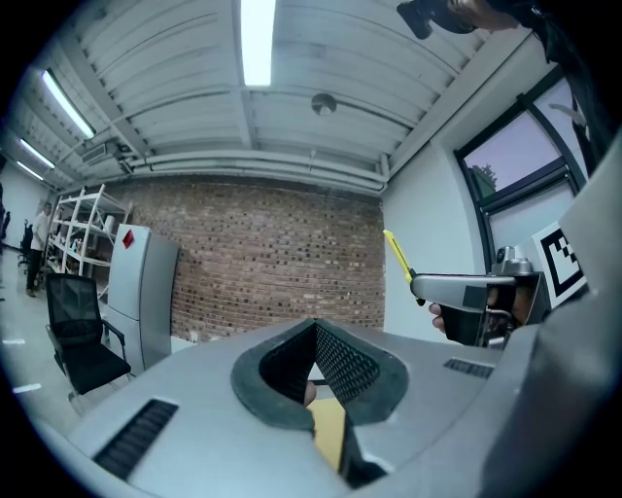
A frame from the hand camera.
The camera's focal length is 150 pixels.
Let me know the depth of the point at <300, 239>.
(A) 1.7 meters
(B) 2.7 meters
A
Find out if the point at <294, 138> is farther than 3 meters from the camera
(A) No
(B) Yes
A
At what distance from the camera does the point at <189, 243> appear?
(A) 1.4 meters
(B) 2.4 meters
A
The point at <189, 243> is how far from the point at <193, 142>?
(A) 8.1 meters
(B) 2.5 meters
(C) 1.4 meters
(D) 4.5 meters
C
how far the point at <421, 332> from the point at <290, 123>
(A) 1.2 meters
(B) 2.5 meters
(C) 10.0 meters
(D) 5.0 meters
B
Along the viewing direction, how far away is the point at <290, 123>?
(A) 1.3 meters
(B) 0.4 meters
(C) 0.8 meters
A
